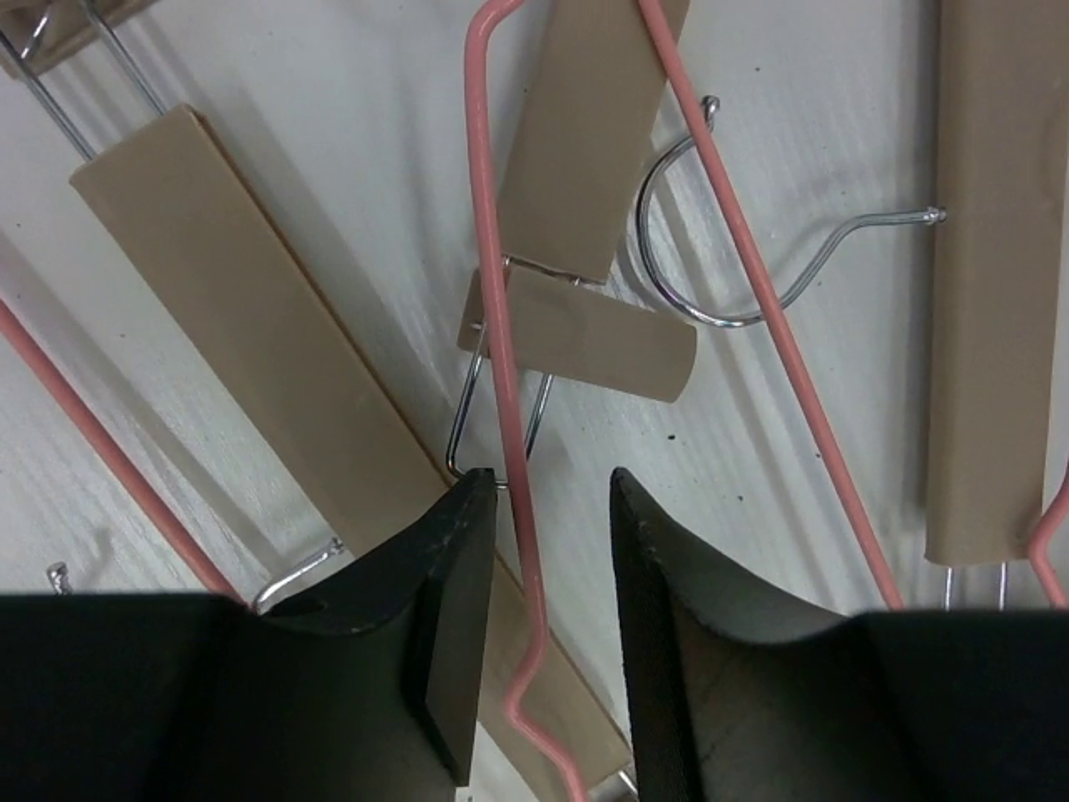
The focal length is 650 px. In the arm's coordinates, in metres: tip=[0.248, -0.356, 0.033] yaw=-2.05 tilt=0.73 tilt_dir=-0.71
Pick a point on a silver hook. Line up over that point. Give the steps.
Silver hook: at (932, 216)
Spot straight below the gripper: (534, 466)
Error right in the image ≈ 0.099 m
Error up in the image ≈ 0.061 m
Image right, in the arm's axes = (cos(yaw), sin(yaw)) = (cos(-2.05), sin(-2.05)) = (-0.461, -0.887)
Image up, in the arm's axes = (-sin(yaw), cos(yaw)) = (0.887, -0.461)
Move = error right * image right + error up * image up = 0.099 * (-0.461, -0.887) + 0.061 * (0.887, -0.461) = (0.008, -0.116) m
Target = tip + move = (0.248, -0.356) + (0.008, -0.116) = (0.256, -0.472) m
Length of the move = sqrt(0.008^2 + (-0.116)^2) = 0.116 m
Lined up already (within 0.02 m)? 0.116 >= 0.02, so no
